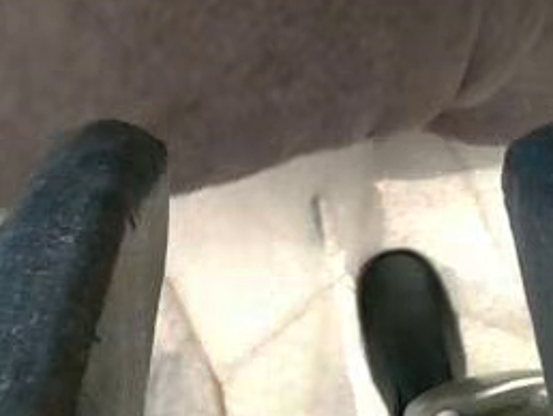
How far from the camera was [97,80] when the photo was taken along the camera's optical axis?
0.539 ft

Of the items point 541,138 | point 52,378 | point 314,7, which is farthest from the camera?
point 314,7

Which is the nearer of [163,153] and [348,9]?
[163,153]

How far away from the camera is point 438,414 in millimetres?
376

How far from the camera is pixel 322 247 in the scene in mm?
672

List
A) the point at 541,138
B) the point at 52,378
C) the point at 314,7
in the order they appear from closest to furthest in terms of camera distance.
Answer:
the point at 52,378, the point at 541,138, the point at 314,7

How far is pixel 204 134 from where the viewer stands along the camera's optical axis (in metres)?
0.182

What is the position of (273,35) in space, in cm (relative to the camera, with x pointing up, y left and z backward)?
(3.4, 0.1, -16.7)

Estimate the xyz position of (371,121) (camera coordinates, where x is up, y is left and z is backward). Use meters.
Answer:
(0.020, -0.022, -0.198)

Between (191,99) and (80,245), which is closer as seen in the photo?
(80,245)

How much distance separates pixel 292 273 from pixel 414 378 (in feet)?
0.445

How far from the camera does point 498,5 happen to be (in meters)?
0.199

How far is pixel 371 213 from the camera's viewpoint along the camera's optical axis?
0.669 m

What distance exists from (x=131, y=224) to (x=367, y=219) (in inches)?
23.47

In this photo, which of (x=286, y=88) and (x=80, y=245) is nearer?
(x=80, y=245)

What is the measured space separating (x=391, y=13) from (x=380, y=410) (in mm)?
534

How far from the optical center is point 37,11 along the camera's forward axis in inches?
5.92

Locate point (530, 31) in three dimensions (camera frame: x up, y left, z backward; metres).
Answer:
(0.046, -0.066, -0.222)

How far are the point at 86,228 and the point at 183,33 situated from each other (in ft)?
0.311

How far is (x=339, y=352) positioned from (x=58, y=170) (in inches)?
23.89

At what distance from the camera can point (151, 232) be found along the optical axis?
0.092 meters

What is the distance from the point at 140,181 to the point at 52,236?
0.016 m

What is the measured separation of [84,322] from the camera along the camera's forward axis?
0.215 feet
